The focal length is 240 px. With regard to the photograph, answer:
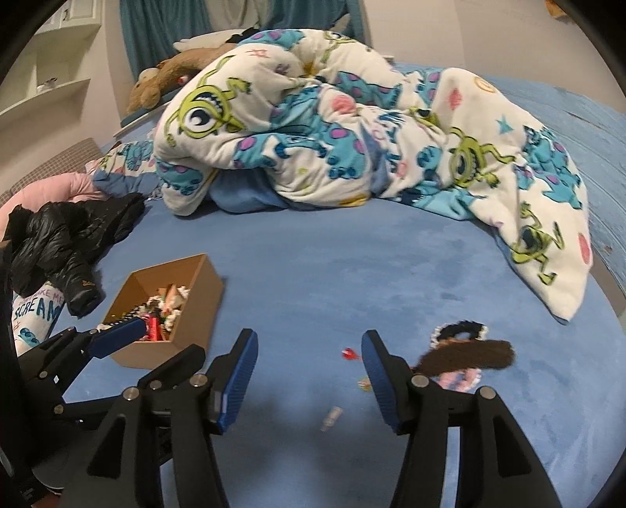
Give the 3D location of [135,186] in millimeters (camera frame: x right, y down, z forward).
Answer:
(-926, -447, 989)

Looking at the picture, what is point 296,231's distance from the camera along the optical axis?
0.525m

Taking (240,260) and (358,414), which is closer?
(358,414)

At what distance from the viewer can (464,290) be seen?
0.309 m

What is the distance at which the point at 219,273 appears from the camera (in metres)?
0.463

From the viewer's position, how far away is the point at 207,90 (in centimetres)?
39.1

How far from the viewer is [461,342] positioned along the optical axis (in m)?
0.217

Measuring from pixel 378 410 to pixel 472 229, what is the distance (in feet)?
1.302

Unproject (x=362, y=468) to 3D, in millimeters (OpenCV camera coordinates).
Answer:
(53, 198, 174)

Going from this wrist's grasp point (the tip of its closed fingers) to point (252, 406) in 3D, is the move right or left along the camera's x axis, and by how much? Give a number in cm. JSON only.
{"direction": "left", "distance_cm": 6.8}

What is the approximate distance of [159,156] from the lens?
1.655 feet

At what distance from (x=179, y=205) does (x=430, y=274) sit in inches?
27.53

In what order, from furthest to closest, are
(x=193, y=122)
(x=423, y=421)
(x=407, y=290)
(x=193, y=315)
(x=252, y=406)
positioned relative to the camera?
(x=193, y=122), (x=407, y=290), (x=193, y=315), (x=252, y=406), (x=423, y=421)

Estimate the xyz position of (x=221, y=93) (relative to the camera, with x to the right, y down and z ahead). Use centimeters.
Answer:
(-19.0, -38.7, 39.6)

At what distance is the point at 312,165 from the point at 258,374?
17.21 inches

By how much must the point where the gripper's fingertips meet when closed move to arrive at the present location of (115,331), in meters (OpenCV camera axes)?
(-0.148, 0.011, 0.006)

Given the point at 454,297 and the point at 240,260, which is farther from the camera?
the point at 240,260

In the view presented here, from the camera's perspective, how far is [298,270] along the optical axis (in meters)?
0.421

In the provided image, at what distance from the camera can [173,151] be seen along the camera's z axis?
0.472m

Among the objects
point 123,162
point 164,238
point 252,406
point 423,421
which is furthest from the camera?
point 123,162

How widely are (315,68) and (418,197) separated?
0.513m

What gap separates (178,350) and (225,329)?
9.8cm

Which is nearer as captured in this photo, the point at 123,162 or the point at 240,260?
the point at 240,260

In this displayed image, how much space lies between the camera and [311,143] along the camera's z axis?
493 millimetres

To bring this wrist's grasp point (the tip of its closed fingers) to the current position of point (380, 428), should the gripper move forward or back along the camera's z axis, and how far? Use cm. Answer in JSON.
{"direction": "forward", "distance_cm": 7.4}

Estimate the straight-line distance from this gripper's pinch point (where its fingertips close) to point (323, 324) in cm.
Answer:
20.0

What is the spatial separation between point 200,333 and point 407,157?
1.860 ft
